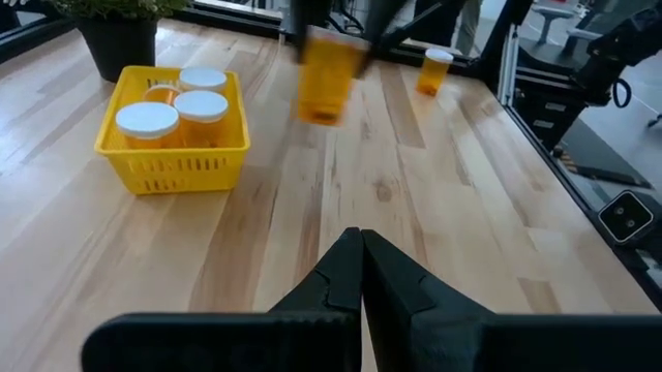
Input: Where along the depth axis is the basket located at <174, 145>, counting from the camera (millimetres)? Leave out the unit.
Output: 281
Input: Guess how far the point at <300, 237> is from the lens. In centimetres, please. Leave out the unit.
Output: 29.2
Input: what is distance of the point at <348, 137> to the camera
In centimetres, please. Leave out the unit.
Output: 42.7
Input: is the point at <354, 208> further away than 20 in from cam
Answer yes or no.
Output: no
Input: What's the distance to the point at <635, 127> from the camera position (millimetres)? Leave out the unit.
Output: 3158
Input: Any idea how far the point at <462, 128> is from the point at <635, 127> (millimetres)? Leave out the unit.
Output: 3805
